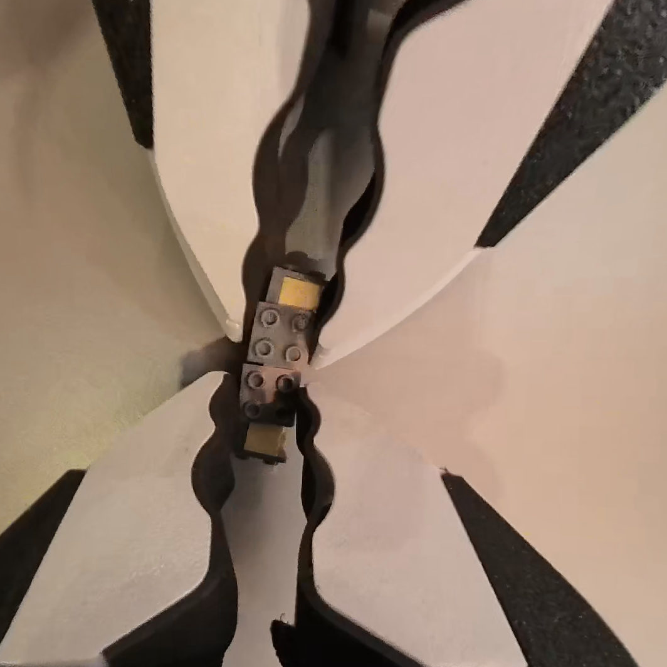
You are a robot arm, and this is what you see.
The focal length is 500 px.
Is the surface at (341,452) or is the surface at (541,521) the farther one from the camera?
the surface at (541,521)
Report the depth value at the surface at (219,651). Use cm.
7 cm
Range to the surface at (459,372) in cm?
17 cm
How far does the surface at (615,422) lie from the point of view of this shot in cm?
18 cm
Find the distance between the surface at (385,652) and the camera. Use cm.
6 cm
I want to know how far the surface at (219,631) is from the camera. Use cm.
7 cm
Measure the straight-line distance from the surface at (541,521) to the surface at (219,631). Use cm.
14 cm
